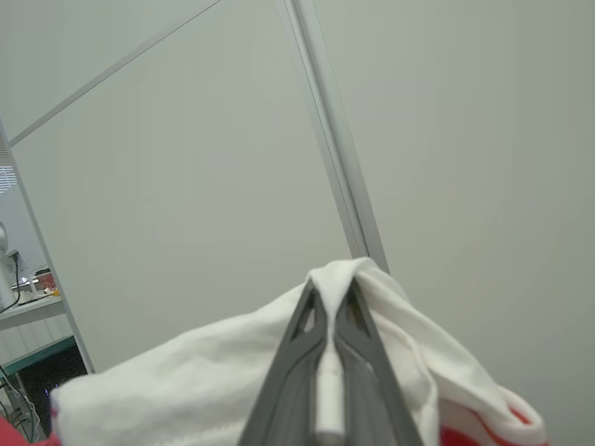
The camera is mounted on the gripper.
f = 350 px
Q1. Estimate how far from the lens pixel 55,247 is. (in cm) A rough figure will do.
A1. 108

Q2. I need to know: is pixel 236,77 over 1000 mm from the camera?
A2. no

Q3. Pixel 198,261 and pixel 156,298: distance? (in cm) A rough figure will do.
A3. 19

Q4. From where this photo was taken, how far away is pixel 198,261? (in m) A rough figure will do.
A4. 0.87

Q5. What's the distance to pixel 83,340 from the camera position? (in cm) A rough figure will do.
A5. 109

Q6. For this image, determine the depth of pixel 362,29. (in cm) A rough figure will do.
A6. 62

